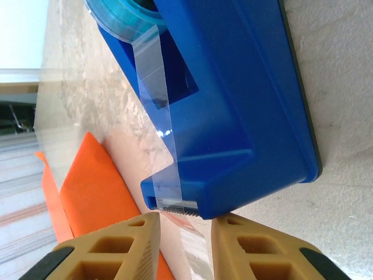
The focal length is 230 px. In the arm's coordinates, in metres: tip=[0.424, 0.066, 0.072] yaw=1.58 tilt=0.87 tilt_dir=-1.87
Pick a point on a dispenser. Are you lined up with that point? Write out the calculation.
Dispenser: pixel (233, 105)
Where the gripper would land if it went straight down: (186, 221)
Offset right in the image ~ 0.014 m
Offset up in the image ~ 0.048 m
Image right, in the arm's axes = (cos(yaw), sin(yaw)) = (cos(1.58), sin(1.58)) = (-0.009, 1.000)
Image up, in the arm's axes = (-sin(yaw), cos(yaw)) = (-1.000, -0.009)
Move = offset right * image right + offset up * image up = 0.014 * (-0.009, 1.000) + 0.048 * (-1.000, -0.009) = (-0.048, 0.014) m
Goal = tip + move = (0.424, 0.066) + (-0.048, 0.014) = (0.376, 0.080) m
Distance to move = sqrt((-0.048)**2 + 0.014**2) = 0.050 m
Lined up (within 0.02 m)? 0.050 >= 0.02, so no
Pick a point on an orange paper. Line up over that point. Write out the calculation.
Orange paper: pixel (93, 186)
Where the gripper would land if it went straight down: (186, 221)
Offset right in the image ~ -0.185 m
Offset up in the image ~ -0.056 m (measured parallel to the ground, though from here the point appears above the landing spot)
Image right, in the arm's axes = (cos(yaw), sin(yaw)) = (cos(1.58), sin(1.58)) = (-0.009, 1.000)
Image up, in the arm's axes = (-sin(yaw), cos(yaw)) = (-1.000, -0.009)
Move = offset right * image right + offset up * image up = -0.185 * (-0.009, 1.000) + (-0.056) * (-1.000, -0.009) = (0.058, -0.184) m
Goal = tip + move = (0.424, 0.066) + (0.058, -0.184) = (0.482, -0.118) m
Distance to move = sqrt(0.058**2 + (-0.184)**2) = 0.193 m
Lined up before moving (within 0.02 m)? 0.193 >= 0.02, so no
